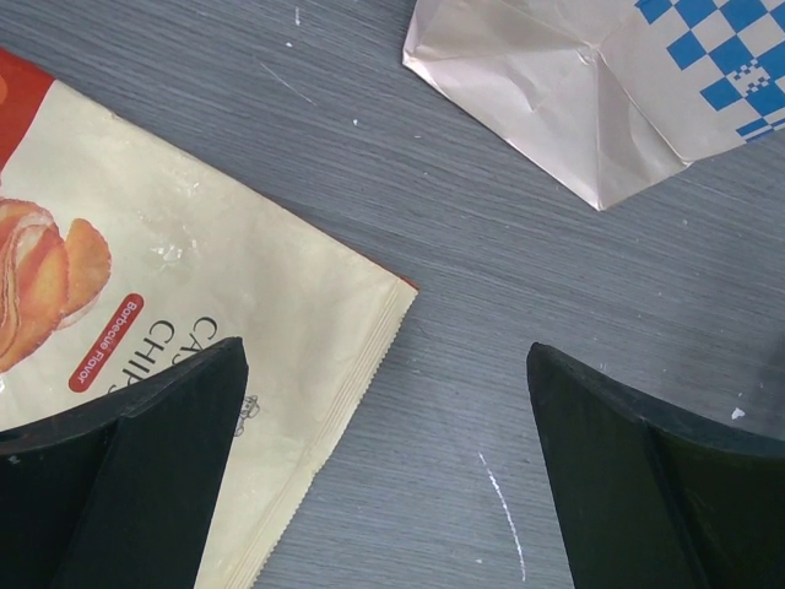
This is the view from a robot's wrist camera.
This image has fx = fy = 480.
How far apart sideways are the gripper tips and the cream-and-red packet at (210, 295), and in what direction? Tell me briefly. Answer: 3.4 in to the left, roughly.
